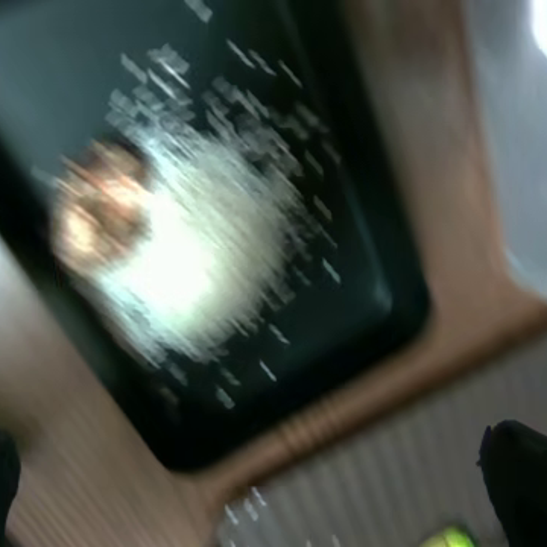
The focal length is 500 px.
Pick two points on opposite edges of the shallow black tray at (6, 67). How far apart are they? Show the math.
Physical span ≈ 20.6 cm
Edges: (21, 264), (349, 46)
Apparent span = √((349 - 21)² + (264 - 46)²) = 394 px
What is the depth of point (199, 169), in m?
0.268
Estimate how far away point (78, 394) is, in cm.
29.3
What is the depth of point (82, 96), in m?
0.240
